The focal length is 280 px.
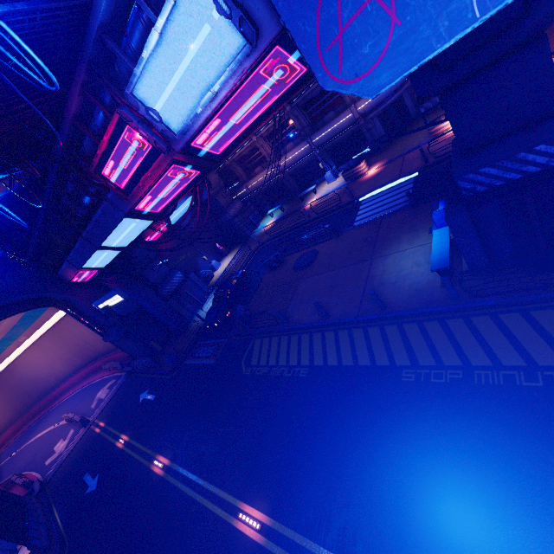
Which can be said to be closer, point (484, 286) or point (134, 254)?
point (484, 286)

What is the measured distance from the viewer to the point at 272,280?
20.7 m

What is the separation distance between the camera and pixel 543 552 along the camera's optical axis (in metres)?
5.13

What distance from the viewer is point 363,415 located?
9148 millimetres

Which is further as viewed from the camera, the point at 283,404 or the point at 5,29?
the point at 283,404

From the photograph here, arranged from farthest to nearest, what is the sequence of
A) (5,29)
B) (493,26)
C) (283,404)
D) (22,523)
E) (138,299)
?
(138,299)
(22,523)
(283,404)
(493,26)
(5,29)

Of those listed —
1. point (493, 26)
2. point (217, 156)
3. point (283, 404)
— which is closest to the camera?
point (493, 26)

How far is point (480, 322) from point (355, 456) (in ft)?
18.9

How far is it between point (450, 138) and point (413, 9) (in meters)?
17.6

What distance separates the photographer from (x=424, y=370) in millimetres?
8891

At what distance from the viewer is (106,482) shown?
16234 mm

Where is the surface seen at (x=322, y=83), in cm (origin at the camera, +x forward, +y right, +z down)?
(552, 90, -385)

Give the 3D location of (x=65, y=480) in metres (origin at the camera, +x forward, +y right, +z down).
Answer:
(19.89, -15.20, 14.64)

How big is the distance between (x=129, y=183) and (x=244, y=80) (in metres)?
5.86

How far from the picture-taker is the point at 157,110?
729 cm

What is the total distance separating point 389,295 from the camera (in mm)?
11906

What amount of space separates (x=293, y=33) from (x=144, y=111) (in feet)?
14.3

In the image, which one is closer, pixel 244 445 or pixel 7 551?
pixel 244 445

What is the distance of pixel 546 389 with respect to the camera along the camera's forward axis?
668cm

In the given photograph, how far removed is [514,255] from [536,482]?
639 cm

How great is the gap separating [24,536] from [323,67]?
993 inches

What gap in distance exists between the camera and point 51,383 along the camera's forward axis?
38.8 meters

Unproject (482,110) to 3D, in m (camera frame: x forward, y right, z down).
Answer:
(7.33, 5.44, -4.41)
